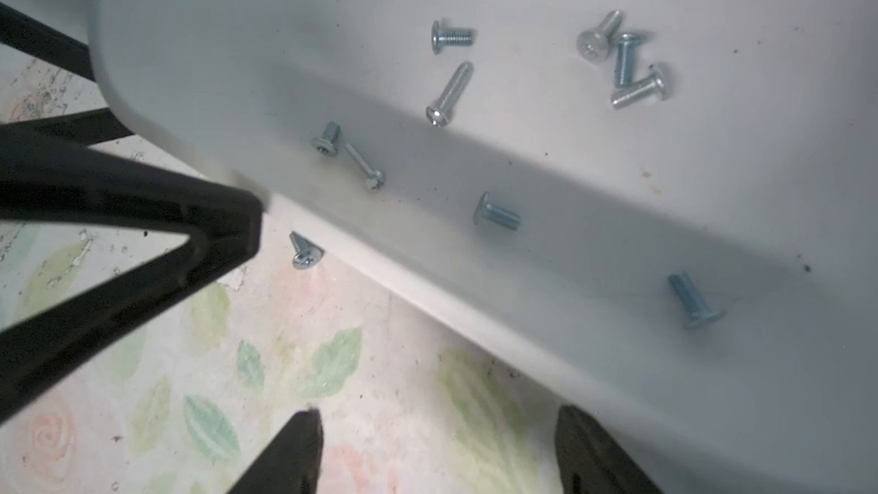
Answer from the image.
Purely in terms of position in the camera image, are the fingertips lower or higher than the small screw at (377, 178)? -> Lower.
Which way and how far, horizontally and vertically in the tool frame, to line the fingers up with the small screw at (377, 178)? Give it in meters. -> 0.020 meters to the left, then 0.033 meters up.
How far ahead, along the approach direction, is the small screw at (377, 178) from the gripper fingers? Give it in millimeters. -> 71 millimeters.
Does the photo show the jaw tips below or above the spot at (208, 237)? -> Below.
